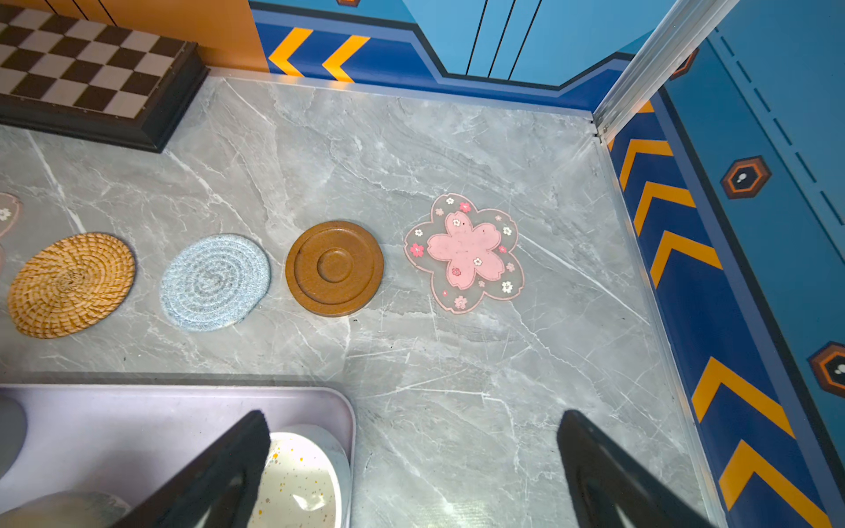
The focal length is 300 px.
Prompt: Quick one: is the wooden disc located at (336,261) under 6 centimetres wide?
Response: No

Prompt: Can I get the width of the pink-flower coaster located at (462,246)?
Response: Roughly 14.6 centimetres

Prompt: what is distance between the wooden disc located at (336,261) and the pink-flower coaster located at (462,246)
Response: Roughly 15.9 centimetres

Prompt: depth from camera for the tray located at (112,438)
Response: Roughly 26.3 centimetres

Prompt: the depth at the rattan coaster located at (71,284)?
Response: Roughly 30.7 centimetres

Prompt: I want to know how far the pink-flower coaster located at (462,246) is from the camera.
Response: Roughly 38.2 centimetres

